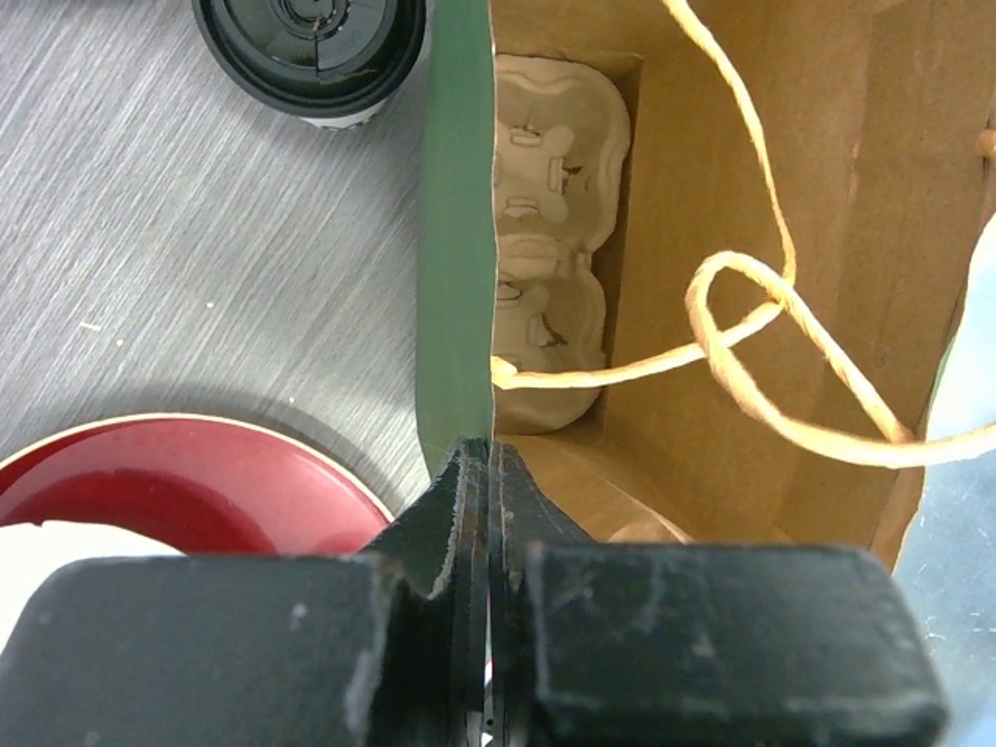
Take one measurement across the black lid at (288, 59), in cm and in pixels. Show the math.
Real size ≈ 7.6 cm
Edges: (218, 59), (414, 59)
Size in the image = 414 - 218 = 196 px
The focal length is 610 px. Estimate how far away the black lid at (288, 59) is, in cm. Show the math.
Depth = focal length × real size / size in the image = 610 × 7.6 / 196 = 23.7 cm
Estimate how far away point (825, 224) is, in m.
0.18
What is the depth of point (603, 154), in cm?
32.9
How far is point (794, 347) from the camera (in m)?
0.20
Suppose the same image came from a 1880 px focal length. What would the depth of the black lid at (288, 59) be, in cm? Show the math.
Depth = focal length × real size / size in the image = 1880 × 7.6 / 196 = 72.9 cm
